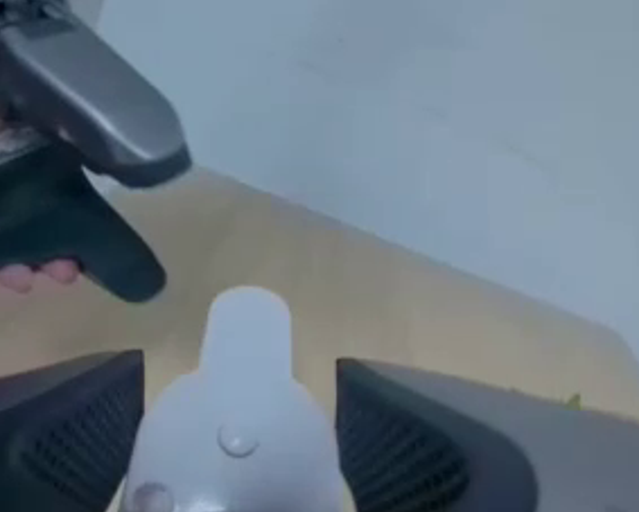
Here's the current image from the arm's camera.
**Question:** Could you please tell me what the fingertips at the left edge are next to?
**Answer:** A dark, rounded gripper-like part

**Question:** Can you tell me whether the spot at pixel (511, 163) or the point @ (238, 393) is closer to the camera?
**Answer:** The point @ (238, 393).

**Question:** Is the spot at pixel (407, 131) nearer to the camera than the spot at pixel (154, 231), or the other way round?
**Answer:** The spot at pixel (154, 231).

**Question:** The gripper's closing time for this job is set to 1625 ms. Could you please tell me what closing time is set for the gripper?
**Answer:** 1625 ms

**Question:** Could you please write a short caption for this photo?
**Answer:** A wrist-camera view shows dark gripper jaws over a tan surface, with another gripping device at the upper left.

**Question:** For my depth test, please say which of the spot at pixel (141, 341) and the spot at pixel (44, 98) is the farther object.
**Answer:** The spot at pixel (141, 341).

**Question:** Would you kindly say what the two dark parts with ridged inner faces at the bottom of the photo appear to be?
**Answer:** They appear to be the jaws of the gripper carrying the camera.

**Question:** How far away does the spot at pixel (296, 289) sit from the point where this was shot? Answer in inches.
**Answer:** 15.4 inches.

